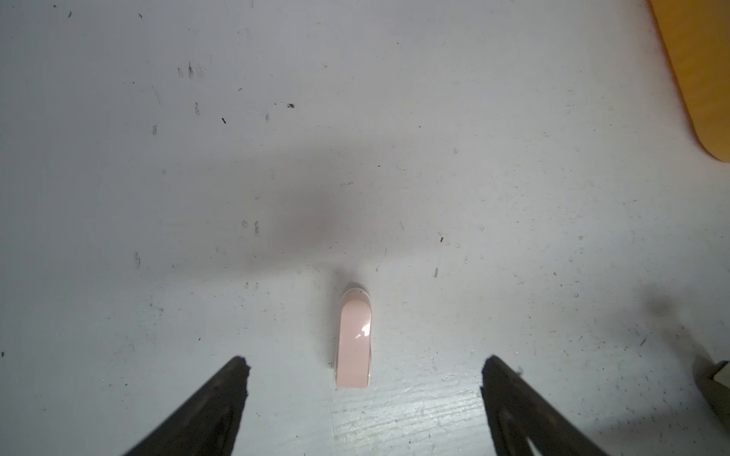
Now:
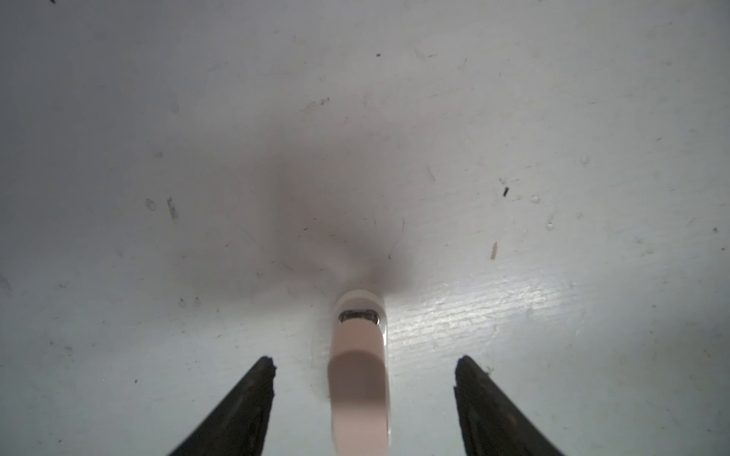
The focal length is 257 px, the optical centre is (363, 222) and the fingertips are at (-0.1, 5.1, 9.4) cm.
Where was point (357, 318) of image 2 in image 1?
[357, 300]
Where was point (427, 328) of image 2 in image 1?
[397, 318]
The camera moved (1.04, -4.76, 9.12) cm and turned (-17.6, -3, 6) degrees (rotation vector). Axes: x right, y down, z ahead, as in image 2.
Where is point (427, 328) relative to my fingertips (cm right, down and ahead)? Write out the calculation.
Match in image 1: (397, 318)
Lens distortion: small
Without the rotation = (397, 318) rotated by (17.6, 3, -6) degrees = (414, 231)
Parallax in y = 231 - 328 = -97 px
Pixels from centre = 231 - 222 = 9 px
Depth = (focal length × move down - pixels from centre × move ahead) / parallax = (257 × (-4.76) - 9 × 9.12) / (-97) = (-1223.32 - 82.08) / (-97) = -1305.4 / (-97) = 13.5 cm
Right of the camera ≈ 3.4 cm
Down from the camera ≈ 5.2 cm
From the fingertips = (right, down, depth) - fingertips = (3.4, 5.2, 13.5) - (-0.1, 5.1, 9.4) = (3.5, 0.1, 4.1) cm
Would the fingertips close on that exact spot? no
